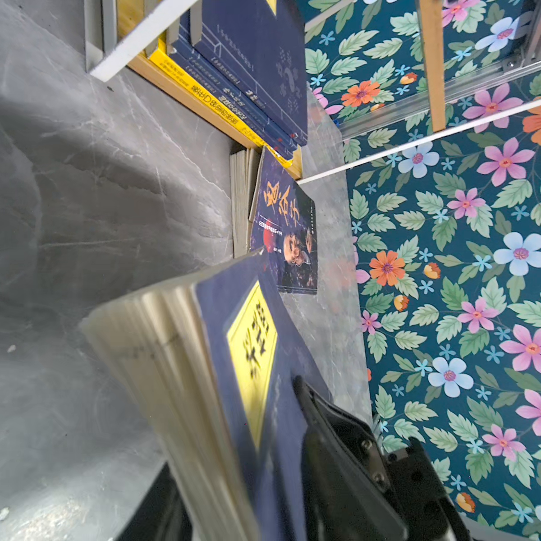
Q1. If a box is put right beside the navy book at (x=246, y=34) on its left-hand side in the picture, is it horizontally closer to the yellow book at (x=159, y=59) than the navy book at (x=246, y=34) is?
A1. Yes.

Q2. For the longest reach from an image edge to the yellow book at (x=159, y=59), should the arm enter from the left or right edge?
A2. Right.

